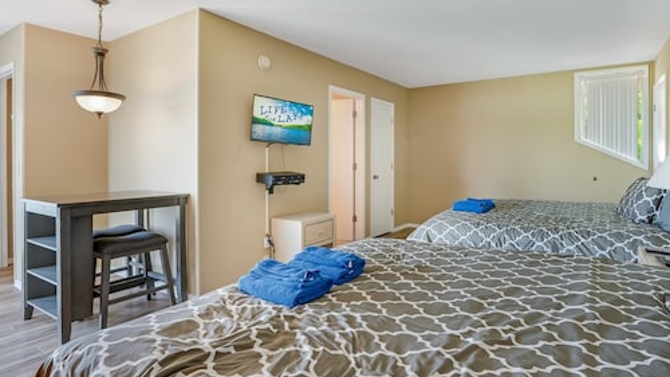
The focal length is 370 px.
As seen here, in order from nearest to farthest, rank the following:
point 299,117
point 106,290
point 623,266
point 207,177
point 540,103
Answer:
point 623,266 < point 106,290 < point 207,177 < point 299,117 < point 540,103

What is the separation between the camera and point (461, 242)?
9.58 feet

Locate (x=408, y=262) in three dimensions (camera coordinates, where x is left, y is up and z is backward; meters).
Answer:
(-0.39, -0.38, -1.95)

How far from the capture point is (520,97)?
501 centimetres

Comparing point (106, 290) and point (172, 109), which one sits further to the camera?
point (172, 109)

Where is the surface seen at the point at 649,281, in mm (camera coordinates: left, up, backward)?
(-1347, -397, -1489)

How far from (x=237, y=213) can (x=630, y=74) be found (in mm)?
4845

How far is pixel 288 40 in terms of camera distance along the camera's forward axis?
151 inches

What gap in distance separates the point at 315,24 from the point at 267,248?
217 centimetres

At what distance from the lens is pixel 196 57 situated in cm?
313

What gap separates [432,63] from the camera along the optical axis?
451 cm

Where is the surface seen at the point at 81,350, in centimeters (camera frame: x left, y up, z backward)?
(70, -45, -115)

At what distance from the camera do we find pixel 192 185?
10.6ft

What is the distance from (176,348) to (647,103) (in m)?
5.35

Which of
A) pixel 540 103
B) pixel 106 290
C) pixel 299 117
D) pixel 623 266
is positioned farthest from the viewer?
pixel 540 103

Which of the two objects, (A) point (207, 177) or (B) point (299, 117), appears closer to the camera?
(A) point (207, 177)

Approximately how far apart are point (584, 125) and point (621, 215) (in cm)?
207

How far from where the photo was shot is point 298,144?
157 inches

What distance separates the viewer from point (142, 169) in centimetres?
373

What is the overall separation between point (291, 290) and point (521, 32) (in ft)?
10.6

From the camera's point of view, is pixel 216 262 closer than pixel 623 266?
No

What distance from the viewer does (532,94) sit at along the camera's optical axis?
492 centimetres

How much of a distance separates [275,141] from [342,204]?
196 centimetres
